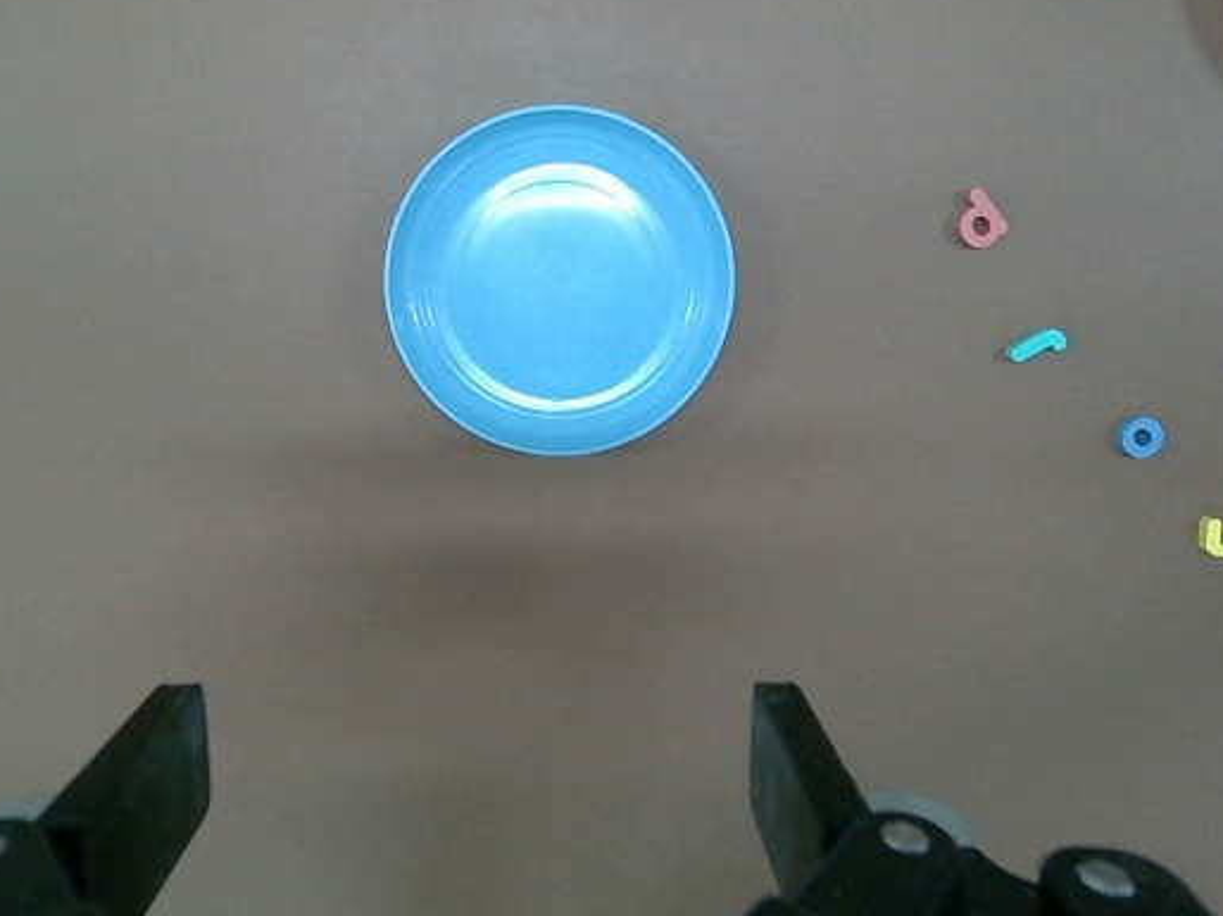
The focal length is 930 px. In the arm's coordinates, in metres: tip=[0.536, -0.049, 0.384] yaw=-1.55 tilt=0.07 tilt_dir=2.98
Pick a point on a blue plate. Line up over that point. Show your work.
Blue plate: at (562, 255)
Where the gripper would land: (531, 358)
Error right in the image: about 0.019 m
Error up in the image: about 0.059 m
Image right, in the arm's axes = (cos(yaw), sin(yaw)) = (cos(-1.55), sin(-1.55)) = (0.021, -1.000)
Image up, in the arm's axes = (-sin(yaw), cos(yaw)) = (1.000, 0.021)
Move = error right * image right + error up * image up = 0.019 * (0.021, -1.000) + 0.059 * (1.000, 0.021) = (0.059, -0.018) m
New position = tip + move = (0.536, -0.049) + (0.059, -0.018) = (0.595, -0.067) m
Distance to move = sqrt(0.059^2 + (-0.018)^2) = 0.062 m
Lined up before moving (within 0.02 m)? 0.062 >= 0.02, so no
